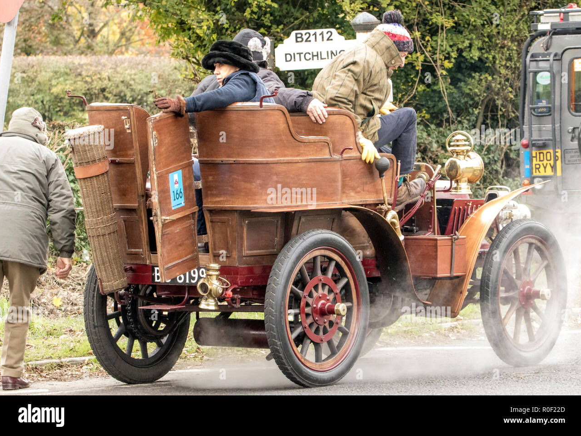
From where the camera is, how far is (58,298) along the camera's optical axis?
849cm

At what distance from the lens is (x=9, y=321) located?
5.70 metres

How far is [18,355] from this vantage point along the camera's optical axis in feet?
18.8

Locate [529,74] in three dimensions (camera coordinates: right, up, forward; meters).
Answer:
(3.56, 2.14, 12.52)

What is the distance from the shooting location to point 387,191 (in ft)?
19.2

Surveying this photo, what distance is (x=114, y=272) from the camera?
207 inches

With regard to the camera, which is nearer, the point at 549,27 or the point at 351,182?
the point at 351,182

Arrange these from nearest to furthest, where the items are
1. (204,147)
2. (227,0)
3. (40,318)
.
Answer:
1. (204,147)
2. (40,318)
3. (227,0)

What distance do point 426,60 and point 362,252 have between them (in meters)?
7.88

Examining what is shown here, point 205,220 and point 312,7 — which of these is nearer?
point 205,220

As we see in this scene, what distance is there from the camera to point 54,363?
669cm

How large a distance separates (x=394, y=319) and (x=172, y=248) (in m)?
1.94

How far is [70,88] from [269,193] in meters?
14.9

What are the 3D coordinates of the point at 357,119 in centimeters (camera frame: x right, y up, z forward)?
(45, 67, 569)

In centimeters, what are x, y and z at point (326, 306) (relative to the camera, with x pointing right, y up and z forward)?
(22, -56, 528)

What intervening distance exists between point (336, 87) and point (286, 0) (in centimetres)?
628

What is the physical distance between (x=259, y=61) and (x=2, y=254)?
93.0 inches

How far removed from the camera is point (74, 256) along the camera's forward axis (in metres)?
9.57

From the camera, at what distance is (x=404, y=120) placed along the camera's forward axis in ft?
20.4

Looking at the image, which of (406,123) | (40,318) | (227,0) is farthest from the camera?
(227,0)

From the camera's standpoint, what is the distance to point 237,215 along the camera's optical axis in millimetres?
5075

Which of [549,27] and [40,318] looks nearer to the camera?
[40,318]
